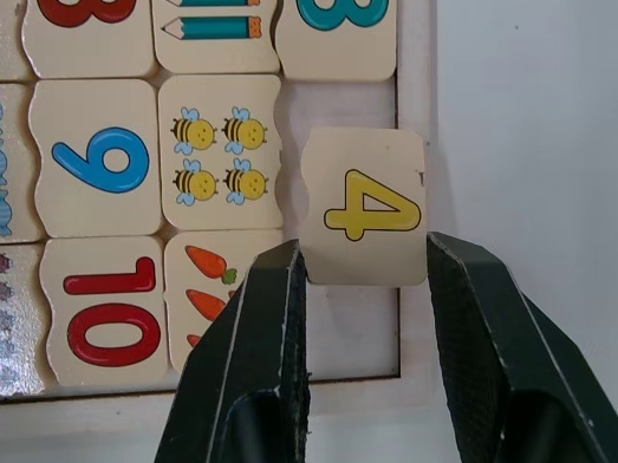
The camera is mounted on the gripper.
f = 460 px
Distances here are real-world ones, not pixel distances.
What distance separates pixel column 72, row 340 from pixel column 538, row 208? Reply in plain English. About 12.4cm, straight-line.
What is the Euclidean distance between pixel column 518, row 362 and pixel column 391, row 398? Reply in plain English. It's about 7.0cm.
From this vantage point, how far off is pixel column 391, row 398? Reply in plain English. 12.7cm or so.
What depth would a depth sensor at the camera report for pixel column 169, row 318? Reply in plain English. About 11.3cm from the camera.
Let me check the distance from pixel column 190, row 325 to pixel column 143, row 135. Reply in plain English. I get 4.7cm.
How far is pixel column 143, row 135 from where the picture was taken? Reply in plain English. Close to 10.7cm.
Does the camera see pixel column 190, row 325 from a shorter distance than pixel column 518, row 362? (yes/no) no
